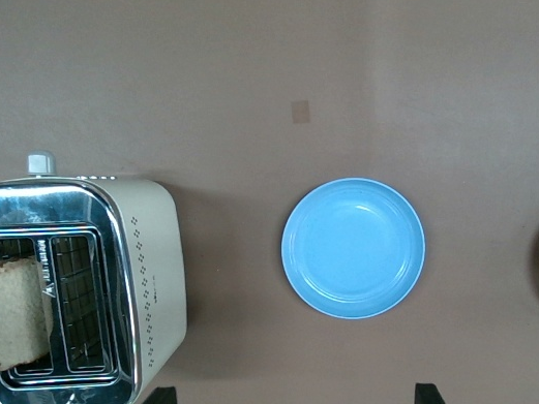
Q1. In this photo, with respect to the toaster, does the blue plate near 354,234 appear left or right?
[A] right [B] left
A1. A

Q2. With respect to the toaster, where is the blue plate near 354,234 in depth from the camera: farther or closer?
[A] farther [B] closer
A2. A

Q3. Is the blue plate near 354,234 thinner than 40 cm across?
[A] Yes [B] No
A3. A

